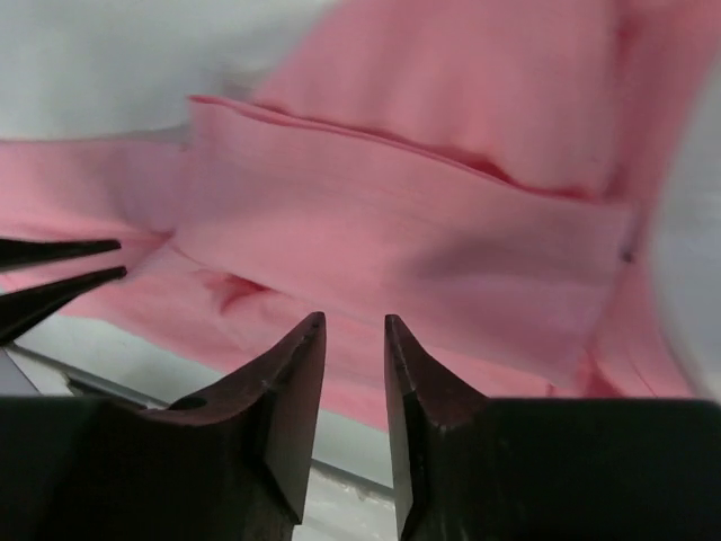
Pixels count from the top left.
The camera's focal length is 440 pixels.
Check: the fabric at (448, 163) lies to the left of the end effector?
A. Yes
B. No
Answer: B
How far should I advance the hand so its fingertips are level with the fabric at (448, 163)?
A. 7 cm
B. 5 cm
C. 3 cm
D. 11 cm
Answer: C
